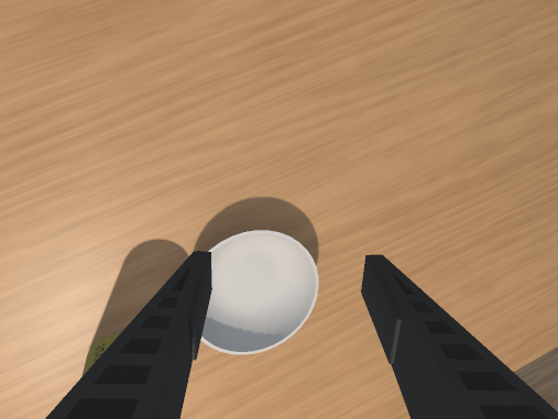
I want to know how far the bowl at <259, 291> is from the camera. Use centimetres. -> about 36.4 centimeters
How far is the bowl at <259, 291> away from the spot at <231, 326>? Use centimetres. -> about 4.0 centimeters
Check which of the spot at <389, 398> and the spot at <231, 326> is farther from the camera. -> the spot at <389, 398>
